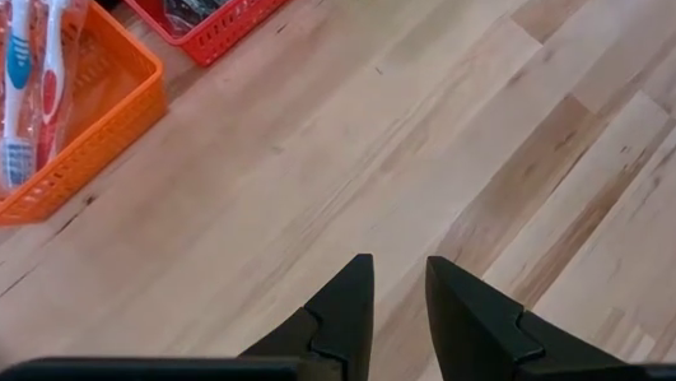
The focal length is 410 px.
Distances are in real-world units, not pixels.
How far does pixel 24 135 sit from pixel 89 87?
0.199 feet

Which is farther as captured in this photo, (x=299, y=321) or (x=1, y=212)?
(x=1, y=212)

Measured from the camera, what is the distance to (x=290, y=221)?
309 millimetres

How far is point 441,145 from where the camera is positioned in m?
0.328

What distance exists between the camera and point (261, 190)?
315 mm

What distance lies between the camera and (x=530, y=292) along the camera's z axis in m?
0.300

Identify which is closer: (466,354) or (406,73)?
(466,354)

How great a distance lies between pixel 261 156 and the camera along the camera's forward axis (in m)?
0.321

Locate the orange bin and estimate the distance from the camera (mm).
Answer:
(61, 116), 291 mm

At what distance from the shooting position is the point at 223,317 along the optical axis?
29.0 centimetres

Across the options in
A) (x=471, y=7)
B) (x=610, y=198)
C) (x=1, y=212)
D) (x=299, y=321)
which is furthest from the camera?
(x=471, y=7)

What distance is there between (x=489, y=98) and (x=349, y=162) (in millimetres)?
131

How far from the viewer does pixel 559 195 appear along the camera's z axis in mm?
320

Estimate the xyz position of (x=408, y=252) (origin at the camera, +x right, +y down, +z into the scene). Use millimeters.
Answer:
(53, 47, 306)

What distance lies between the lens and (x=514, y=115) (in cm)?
33.7

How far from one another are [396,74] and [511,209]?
0.143 meters

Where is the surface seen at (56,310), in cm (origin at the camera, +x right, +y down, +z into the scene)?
(-19.2, 8.2, 28.8)

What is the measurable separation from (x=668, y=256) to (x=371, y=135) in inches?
10.15
